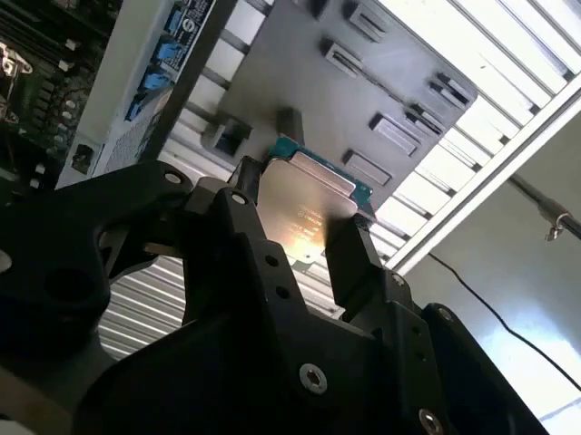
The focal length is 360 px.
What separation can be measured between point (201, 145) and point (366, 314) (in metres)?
0.326

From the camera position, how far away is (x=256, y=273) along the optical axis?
0.080 metres

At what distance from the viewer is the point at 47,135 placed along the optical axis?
14.25 inches

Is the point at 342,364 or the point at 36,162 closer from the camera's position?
the point at 342,364

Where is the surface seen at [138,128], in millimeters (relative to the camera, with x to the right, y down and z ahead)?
(-122, -72, 289)

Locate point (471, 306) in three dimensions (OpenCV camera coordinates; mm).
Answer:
(871, 432, 1709)

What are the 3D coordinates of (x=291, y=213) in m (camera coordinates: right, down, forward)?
(0.001, -0.001, 0.146)

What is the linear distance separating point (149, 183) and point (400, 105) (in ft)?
1.075

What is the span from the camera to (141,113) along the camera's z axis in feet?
0.867

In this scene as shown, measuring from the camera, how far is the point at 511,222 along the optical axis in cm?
143.6

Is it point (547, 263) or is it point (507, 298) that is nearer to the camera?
point (547, 263)

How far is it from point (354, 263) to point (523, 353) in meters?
2.304

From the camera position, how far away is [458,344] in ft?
0.334

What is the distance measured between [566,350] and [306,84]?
7.539 feet

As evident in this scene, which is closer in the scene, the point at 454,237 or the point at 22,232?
the point at 22,232

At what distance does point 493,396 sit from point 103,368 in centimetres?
9.0

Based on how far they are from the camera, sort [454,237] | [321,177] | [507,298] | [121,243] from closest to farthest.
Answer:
[121,243] < [321,177] < [454,237] < [507,298]

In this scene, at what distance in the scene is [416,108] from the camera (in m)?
0.369

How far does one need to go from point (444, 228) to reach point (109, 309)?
48.4 centimetres

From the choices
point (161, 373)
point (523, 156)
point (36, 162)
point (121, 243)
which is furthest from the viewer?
point (523, 156)

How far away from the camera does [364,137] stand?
38.6cm

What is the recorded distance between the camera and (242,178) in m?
0.130

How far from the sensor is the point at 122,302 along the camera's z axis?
51.7cm
